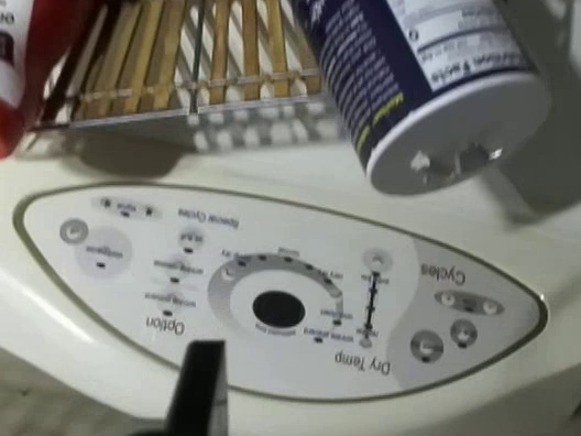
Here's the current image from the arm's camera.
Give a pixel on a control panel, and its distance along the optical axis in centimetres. column 280, row 292, 53.6 cm
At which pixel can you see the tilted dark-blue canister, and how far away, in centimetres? column 404, row 17, 32.5 cm
